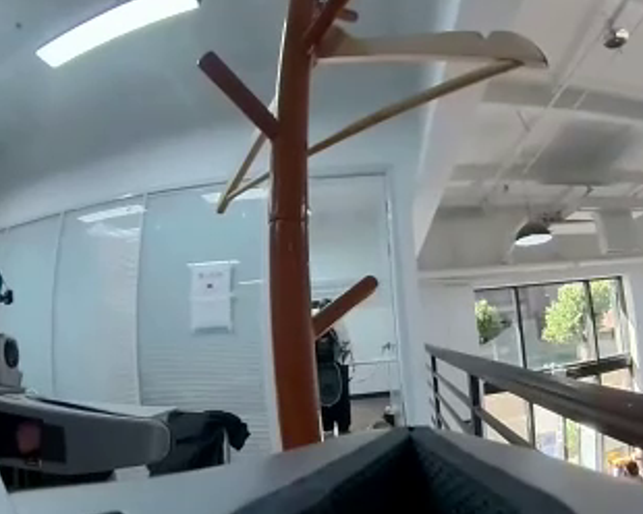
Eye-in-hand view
camera-to-surface at column 349, row 351 distance (cm):
375
viewer distance to the surface at column 152, row 158 (cm):
279
the surface at column 140, row 208 to the surface at column 281, row 13 depth separation (cm):
61
estimated depth of the surface at column 519, row 206 (cm):
450
camera-to-surface at column 405, row 92 distance (cm):
254
